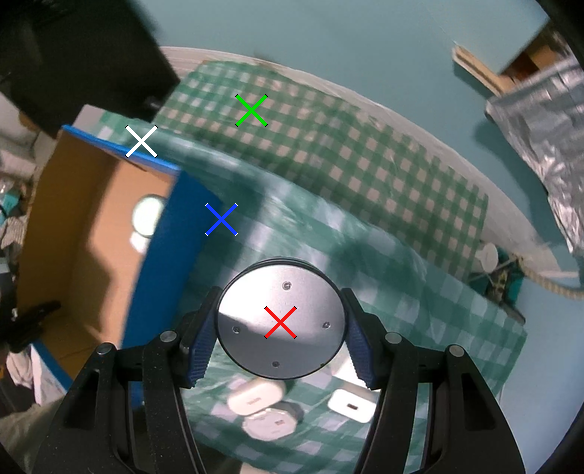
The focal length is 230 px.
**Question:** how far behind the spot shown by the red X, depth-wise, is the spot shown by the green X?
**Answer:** 535 millimetres

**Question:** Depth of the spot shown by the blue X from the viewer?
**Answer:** 251 millimetres

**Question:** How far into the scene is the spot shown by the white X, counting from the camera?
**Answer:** 258 millimetres

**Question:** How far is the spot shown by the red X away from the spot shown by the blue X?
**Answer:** 182 millimetres

